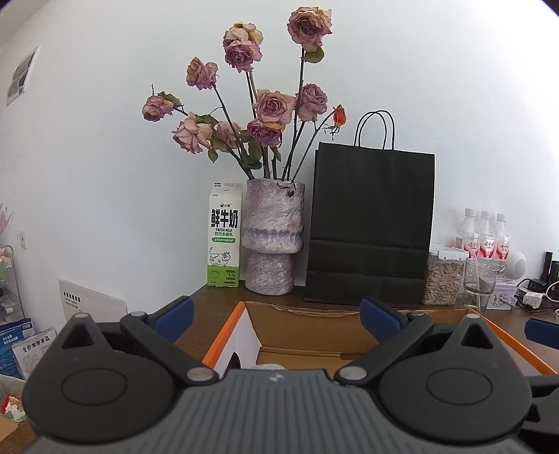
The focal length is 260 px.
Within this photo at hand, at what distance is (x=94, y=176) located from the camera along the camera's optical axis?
2.356 feet

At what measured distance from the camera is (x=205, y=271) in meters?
0.684

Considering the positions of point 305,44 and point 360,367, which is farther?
point 305,44

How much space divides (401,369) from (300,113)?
18.16 inches

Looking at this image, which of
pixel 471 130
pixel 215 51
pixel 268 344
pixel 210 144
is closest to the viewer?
pixel 268 344

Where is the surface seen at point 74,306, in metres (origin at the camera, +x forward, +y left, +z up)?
(0.805, 0.836, -0.301)

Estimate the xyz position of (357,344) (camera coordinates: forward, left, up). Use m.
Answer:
(0.315, -0.107, -0.148)

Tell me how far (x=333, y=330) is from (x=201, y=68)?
502mm

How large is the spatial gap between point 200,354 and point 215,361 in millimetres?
133

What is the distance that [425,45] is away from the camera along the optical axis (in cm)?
51.0

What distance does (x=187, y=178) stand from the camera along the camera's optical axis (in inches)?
26.16

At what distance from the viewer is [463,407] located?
3.7 cm

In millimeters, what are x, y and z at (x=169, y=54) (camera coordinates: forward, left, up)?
(625, 339, 564)

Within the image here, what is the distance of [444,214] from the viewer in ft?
1.857

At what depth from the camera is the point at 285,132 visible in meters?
0.566

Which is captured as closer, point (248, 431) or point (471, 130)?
point (248, 431)

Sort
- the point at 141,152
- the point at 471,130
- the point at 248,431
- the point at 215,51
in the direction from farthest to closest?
the point at 141,152 → the point at 215,51 → the point at 471,130 → the point at 248,431

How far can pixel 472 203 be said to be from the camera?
54.8 cm

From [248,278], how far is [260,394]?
525 mm

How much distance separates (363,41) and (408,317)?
2.413 feet

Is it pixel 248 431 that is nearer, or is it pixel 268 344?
pixel 248 431

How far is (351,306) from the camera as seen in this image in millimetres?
512

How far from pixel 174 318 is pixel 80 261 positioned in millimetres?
958
